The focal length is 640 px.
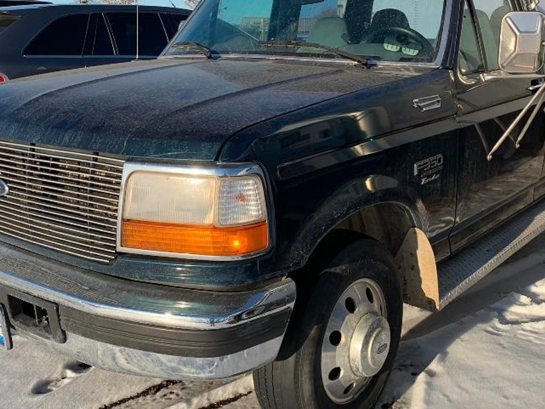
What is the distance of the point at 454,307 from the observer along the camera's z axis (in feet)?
12.9

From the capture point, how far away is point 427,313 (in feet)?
12.7

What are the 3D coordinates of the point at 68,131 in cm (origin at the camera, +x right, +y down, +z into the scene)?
(-73, -27, 230)

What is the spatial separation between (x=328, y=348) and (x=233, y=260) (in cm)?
66

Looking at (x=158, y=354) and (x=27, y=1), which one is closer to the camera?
(x=158, y=354)

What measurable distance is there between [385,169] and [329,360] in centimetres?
79

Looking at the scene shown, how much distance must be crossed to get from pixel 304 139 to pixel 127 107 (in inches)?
27.6

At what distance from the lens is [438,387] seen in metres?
3.04

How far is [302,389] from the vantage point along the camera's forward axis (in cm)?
242

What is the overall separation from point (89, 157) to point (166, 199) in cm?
34

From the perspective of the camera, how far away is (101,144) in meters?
2.19

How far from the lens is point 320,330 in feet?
7.85

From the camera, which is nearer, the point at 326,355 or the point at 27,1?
the point at 326,355

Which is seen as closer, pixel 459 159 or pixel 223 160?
pixel 223 160

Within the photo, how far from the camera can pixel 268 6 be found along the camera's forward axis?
3792 millimetres

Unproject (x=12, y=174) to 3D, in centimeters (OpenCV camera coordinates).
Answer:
(-101, -12, 249)

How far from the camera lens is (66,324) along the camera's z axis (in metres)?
2.26

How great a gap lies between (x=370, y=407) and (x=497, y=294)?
1.65 meters

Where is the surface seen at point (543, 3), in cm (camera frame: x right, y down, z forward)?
(190, -141, 436)

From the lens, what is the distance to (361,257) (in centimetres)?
251

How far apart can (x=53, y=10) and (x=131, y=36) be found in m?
0.85

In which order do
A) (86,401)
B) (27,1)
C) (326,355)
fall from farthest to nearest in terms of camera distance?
(27,1) > (86,401) > (326,355)

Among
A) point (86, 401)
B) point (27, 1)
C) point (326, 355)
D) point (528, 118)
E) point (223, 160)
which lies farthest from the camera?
point (27, 1)
